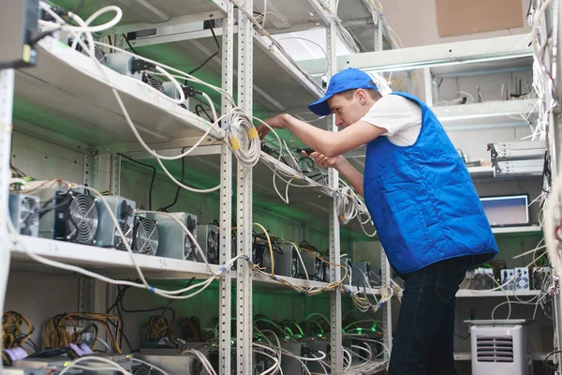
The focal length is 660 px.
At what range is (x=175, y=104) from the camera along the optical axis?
73.4 inches

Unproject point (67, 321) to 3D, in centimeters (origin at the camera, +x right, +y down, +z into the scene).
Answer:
(-69, 43, 215)

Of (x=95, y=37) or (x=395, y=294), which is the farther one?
(x=395, y=294)

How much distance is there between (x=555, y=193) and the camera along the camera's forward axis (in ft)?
3.41

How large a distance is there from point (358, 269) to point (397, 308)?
1.70 metres

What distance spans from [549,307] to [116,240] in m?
4.04

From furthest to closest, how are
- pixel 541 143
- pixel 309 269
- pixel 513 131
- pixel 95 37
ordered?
pixel 513 131 → pixel 541 143 → pixel 309 269 → pixel 95 37

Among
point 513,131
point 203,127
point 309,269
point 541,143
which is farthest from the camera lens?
point 513,131

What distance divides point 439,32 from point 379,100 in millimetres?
3580

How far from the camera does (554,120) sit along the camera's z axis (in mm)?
2285

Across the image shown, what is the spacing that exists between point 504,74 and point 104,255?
180 inches

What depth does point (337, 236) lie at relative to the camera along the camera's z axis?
3.35 metres

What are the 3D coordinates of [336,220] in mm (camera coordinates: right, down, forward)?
(283, 169, 3373)

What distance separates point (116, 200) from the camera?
163 cm

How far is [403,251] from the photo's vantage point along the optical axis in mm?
2188

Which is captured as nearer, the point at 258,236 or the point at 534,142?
the point at 258,236

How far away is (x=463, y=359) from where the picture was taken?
4617 millimetres

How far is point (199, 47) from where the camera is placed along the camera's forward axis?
2570 mm

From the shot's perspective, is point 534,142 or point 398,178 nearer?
point 398,178

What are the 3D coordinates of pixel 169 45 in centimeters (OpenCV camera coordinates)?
(-43, -54, 255)

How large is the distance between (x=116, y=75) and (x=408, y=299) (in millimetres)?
1168

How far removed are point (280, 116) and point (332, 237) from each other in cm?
109

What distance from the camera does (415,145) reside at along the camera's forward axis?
87.9 inches
